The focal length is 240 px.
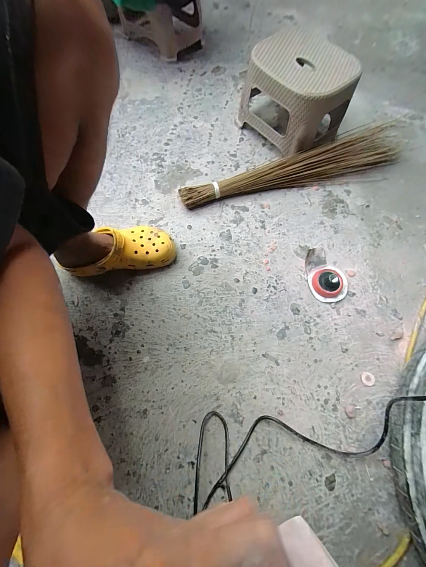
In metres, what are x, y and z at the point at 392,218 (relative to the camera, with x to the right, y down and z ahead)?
(0.494, -0.180, 0.672)

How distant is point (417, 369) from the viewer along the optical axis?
459mm

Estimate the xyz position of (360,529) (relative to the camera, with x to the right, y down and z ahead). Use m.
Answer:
(0.263, 0.438, 0.431)

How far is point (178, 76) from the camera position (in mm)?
918

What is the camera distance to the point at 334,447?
18.72 inches

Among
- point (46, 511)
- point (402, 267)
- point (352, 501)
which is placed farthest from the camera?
point (402, 267)

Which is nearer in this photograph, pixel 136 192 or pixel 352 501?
pixel 352 501

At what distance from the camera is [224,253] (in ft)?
2.06

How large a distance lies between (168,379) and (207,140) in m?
0.71

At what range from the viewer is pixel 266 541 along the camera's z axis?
125 millimetres

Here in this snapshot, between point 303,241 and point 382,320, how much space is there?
0.26 metres

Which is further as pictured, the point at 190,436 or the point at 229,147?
the point at 229,147

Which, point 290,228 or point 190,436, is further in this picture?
point 290,228

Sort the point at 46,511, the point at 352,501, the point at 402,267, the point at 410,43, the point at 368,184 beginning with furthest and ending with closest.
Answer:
1. the point at 410,43
2. the point at 368,184
3. the point at 402,267
4. the point at 352,501
5. the point at 46,511

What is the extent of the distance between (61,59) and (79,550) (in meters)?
0.31

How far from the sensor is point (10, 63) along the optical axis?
18.4 centimetres

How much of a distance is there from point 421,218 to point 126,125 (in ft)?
3.06

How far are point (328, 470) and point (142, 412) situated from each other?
1.241 ft

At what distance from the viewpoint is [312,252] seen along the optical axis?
23.69 inches

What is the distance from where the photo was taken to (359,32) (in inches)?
40.40

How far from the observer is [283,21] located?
1.10 meters

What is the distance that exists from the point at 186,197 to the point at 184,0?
731 mm

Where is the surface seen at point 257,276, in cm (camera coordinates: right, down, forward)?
(11.0, -1.8, 60.5)
